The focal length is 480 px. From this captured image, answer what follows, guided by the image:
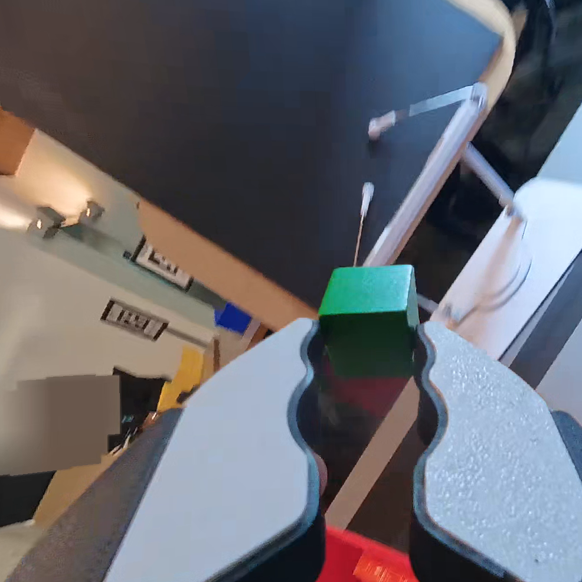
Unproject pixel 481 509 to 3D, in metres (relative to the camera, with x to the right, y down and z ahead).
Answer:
(0.030, 0.034, 0.066)

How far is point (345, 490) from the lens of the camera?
59.1 cm

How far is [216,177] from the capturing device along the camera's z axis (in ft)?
1.58

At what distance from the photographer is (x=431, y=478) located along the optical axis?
7.2 centimetres

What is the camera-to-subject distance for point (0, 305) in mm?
4507

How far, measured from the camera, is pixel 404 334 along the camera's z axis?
129 mm

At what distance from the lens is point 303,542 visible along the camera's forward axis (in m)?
0.07

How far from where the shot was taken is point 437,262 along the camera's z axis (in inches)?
88.29

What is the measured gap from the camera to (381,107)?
44.1cm

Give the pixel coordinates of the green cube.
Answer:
(370, 322)
